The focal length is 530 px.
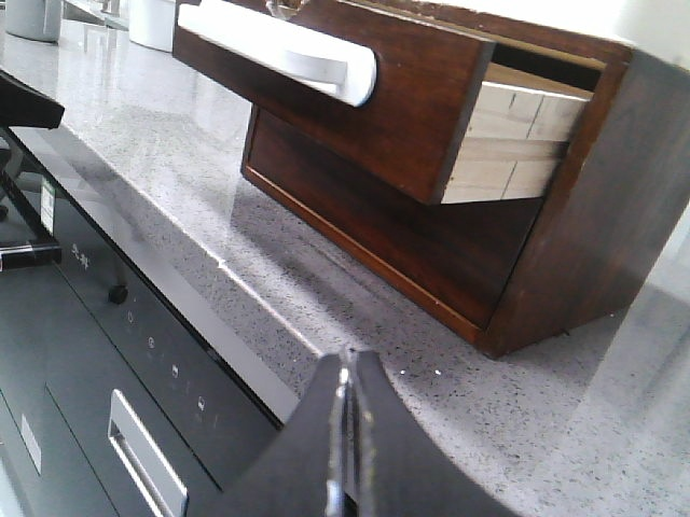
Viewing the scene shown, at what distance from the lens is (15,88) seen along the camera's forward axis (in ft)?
1.42

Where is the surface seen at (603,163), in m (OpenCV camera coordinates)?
(0.157, -0.052, 0.328)

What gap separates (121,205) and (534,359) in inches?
15.31

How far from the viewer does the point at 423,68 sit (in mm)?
257

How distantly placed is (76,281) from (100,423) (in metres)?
0.17

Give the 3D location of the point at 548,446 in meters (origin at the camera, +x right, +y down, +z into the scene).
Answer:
(0.110, 0.110, 0.293)

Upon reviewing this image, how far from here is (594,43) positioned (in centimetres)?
30.0

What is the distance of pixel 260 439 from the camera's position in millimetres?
391

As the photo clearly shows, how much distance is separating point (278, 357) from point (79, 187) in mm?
368

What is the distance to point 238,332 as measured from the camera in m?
0.38

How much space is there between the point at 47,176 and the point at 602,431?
0.67 metres

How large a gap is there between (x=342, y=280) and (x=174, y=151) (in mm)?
291

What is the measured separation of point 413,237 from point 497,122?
15.3 centimetres

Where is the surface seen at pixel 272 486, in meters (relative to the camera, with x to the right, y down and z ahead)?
(-0.010, 0.030, 0.068)

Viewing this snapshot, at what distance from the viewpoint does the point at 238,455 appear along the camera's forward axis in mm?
416

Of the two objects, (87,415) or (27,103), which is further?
(87,415)

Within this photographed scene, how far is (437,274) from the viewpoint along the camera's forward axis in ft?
1.29

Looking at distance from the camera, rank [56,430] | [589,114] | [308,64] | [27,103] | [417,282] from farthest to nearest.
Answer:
[56,430], [27,103], [417,282], [589,114], [308,64]

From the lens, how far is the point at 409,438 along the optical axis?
7.9 cm

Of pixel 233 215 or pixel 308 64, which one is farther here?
pixel 233 215

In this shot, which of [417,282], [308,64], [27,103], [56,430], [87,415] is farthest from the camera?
[56,430]

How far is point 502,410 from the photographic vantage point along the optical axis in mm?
312

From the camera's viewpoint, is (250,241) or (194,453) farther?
(194,453)
